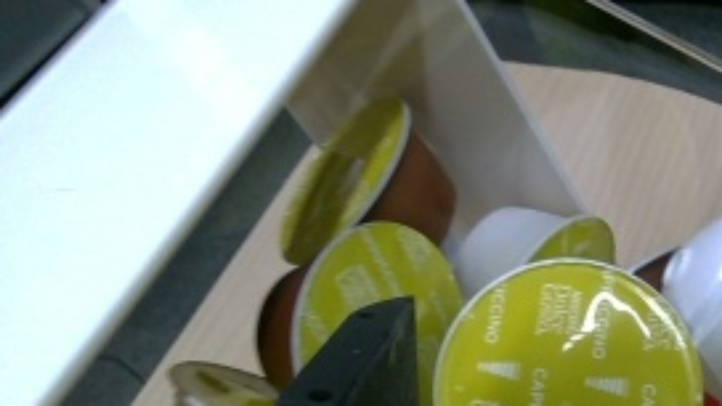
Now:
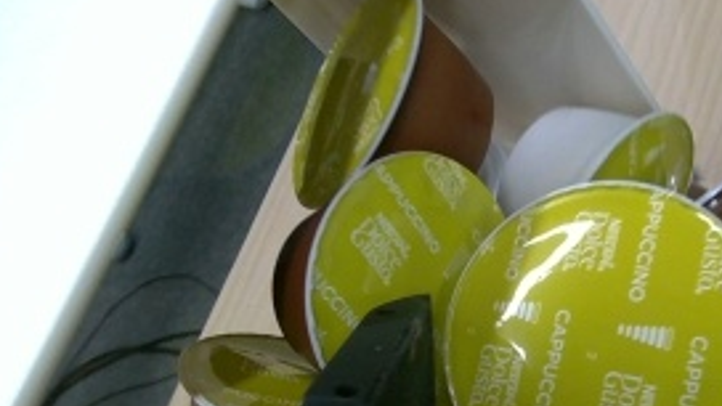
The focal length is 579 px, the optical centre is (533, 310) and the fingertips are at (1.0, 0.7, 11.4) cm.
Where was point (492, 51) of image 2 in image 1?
[459, 159]
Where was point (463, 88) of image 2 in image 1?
[434, 183]
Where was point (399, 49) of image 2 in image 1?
[387, 146]
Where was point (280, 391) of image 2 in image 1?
out of view
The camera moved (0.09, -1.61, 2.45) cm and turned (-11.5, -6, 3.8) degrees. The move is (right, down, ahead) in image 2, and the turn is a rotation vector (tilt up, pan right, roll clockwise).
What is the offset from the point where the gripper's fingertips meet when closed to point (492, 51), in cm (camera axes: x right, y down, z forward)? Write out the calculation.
In image 1: (459, 159)
Lens distortion: small
Corrected for the turn = (459, 159) rotated by (11.5, 6, -3.8) degrees = (502, 32)
Parallax in y = 32 − 51 = -19 px
Pixels from centre = 32 − 310 = -278 px
Depth = (focal length × move down − pixels from centre × move ahead) ÷ parallax = (579 × (-1.61) − (-278) × 2.45) ÷ (-19) = (-932.19 − (-681.1)) ÷ (-19) = -251.09 ÷ (-19) = 13.2 cm
Right of the camera = (x − centre x) × depth ÷ focal length = (492 − 533) × 13.2 ÷ 579 = -0.9 cm
Down from the camera = (y − centre y) × depth ÷ focal length = (51 − 310) × 13.2 ÷ 579 = -5.9 cm
From the fingertips = (right, down, depth) − fingertips = (-0.9, -5.9, 13.2) − (1.0, 0.7, 11.4) = (-1.9, -6.6, 1.8) cm
Between the fingers? no
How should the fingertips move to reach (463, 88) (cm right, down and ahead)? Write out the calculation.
In image 1: (434, 183)
Lens distortion: small
Corrected for the turn = (434, 183) rotated by (11.5, 6, -3.8) degrees = (479, 62)
Parallax in y = 62 − 88 = -26 px
Pixels from centre = 62 − 310 = -248 px
Depth = (focal length × move down − pixels from centre × move ahead) ÷ parallax = (579 × (-1.61) − (-248) × 2.45) ÷ (-26) = (-932.19 − (-607.6)) ÷ (-26) = -324.59 ÷ (-26) = 12.5 cm
Right of the camera = (x − centre x) × depth ÷ focal length = (463 − 533) × 12.5 ÷ 579 = -1.5 cm
Down from the camera = (y − centre y) × depth ÷ focal length = (88 − 310) × 12.5 ÷ 579 = -4.8 cm
From the fingertips = (right, down, depth) − fingertips = (-1.5, -4.8, 12.5) − (1.0, 0.7, 11.4) = (-2.5, -5.5, 1.1) cm
Between the fingers? no
